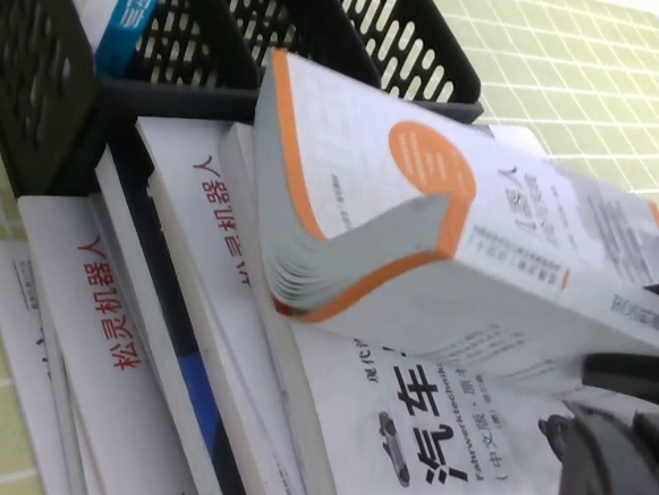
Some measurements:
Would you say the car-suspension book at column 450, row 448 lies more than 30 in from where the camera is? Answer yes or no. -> no
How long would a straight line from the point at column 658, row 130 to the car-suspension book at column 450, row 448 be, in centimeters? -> approximately 70.7 cm
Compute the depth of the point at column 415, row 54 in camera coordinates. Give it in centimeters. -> approximately 53.3 cm
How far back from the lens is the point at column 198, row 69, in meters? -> approximately 0.430 m
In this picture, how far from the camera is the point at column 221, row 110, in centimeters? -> approximately 37.5 cm
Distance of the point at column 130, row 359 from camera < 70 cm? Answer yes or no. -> yes
